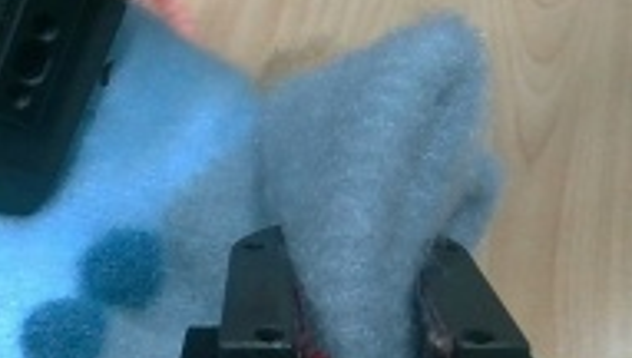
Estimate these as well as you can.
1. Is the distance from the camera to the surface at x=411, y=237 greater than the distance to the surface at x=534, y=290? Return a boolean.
False
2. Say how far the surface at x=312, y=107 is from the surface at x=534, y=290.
Around 0.146 m.
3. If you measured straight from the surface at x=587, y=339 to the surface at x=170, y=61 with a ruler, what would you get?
Around 0.151 m.
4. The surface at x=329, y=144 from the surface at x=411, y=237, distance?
Around 0.016 m.
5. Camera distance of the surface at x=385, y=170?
Around 0.091 m.
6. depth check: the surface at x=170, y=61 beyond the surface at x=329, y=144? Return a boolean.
True
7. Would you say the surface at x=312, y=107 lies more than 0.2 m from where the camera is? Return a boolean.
False
